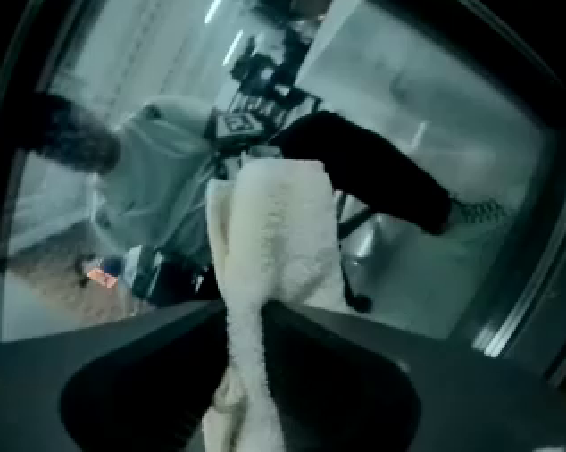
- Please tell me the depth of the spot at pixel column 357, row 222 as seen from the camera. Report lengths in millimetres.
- 1085 mm
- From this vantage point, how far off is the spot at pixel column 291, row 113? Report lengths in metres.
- 2.875 m
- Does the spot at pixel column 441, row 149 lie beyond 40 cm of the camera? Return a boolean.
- true
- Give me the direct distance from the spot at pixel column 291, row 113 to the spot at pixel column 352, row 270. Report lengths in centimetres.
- 224.7 cm
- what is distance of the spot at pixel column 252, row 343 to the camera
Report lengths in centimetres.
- 10.5 cm
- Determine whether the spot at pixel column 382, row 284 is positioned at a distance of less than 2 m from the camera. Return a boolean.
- true
